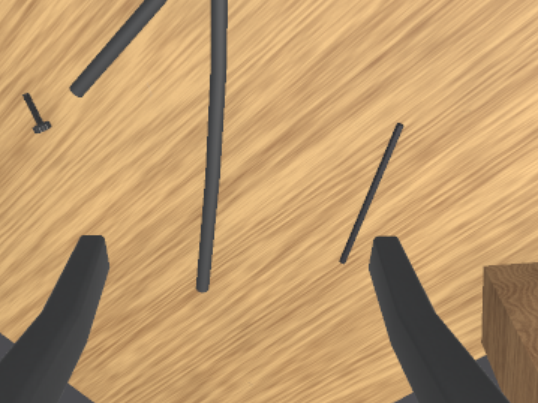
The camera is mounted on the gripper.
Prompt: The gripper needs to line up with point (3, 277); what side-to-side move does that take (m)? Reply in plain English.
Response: Seen from the wrist camera, point (3, 277) is offset from the fingertips by 0.117 m to the left.

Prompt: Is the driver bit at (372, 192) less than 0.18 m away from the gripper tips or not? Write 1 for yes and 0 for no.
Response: 1

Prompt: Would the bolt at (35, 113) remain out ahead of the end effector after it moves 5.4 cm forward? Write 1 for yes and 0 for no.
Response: 1

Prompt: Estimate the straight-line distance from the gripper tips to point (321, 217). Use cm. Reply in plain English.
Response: The gap between the jaw tips and point (321, 217) is about 10.4 cm.

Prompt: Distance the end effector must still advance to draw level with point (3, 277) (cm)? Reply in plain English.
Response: The remaining forward travel before the fingers are even with point (3, 277) is 9.1 cm.

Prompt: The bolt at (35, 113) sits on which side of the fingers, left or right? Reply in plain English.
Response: To line up with the bolt at (35, 113), the gripper must shift left.

